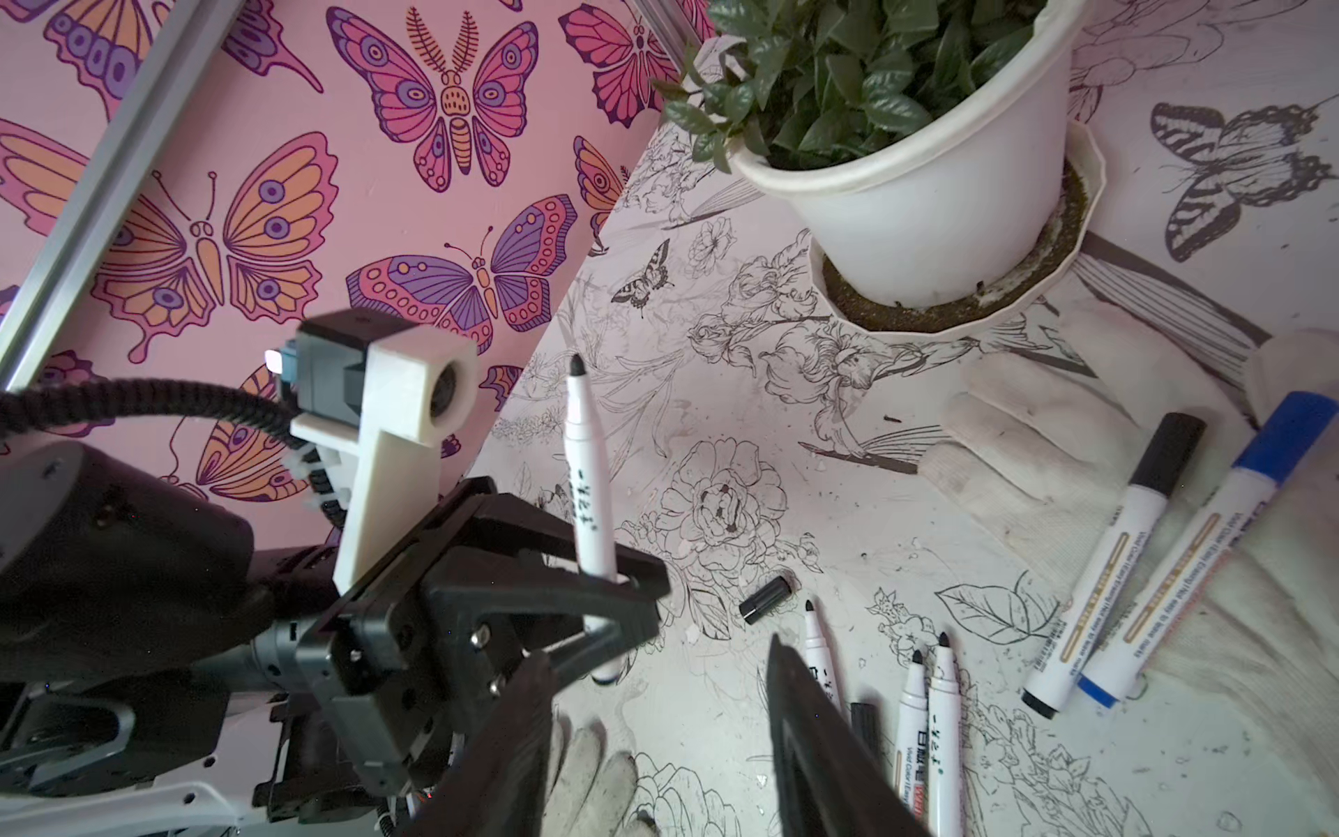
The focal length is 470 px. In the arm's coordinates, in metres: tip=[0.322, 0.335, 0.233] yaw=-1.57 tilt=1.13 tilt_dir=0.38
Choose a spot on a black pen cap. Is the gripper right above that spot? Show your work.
Black pen cap: at (1178, 434)
Where the gripper would land: (915, 697)
Offset right in the image: about 0.132 m
Offset up in the image: about 0.092 m
Image right, in the arm's axes = (cos(yaw), sin(yaw)) = (cos(-1.57), sin(-1.57)) = (0.001, -1.000)
Image up, in the arm's axes = (-sin(yaw), cos(yaw)) = (1.000, 0.001)
Move = offset right * image right + offset up * image up = 0.132 * (0.001, -1.000) + 0.092 * (1.000, 0.001) = (0.092, -0.132) m
Goal = tip + move = (0.322, 0.335) + (0.092, -0.132) = (0.414, 0.203) m
Distance to move = sqrt(0.092^2 + (-0.132)^2) = 0.161 m
Lined up (within 0.02 m)? 0.161 >= 0.02, so no
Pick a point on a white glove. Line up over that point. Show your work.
White glove: at (1039, 463)
Where the gripper would land: (915, 697)
Offset right in the image: about 0.083 m
Offset up in the image: about 0.096 m
Image right, in the arm's axes = (cos(yaw), sin(yaw)) = (cos(-1.57), sin(-1.57)) = (0.001, -1.000)
Image up, in the arm's axes = (-sin(yaw), cos(yaw)) = (1.000, 0.001)
Move = offset right * image right + offset up * image up = 0.083 * (0.001, -1.000) + 0.096 * (1.000, 0.001) = (0.096, -0.083) m
Goal = tip + move = (0.322, 0.335) + (0.096, -0.083) = (0.418, 0.252) m
Distance to move = sqrt(0.096^2 + (-0.083)^2) = 0.127 m
Lined up already (within 0.02 m)? 0.127 >= 0.02, so no
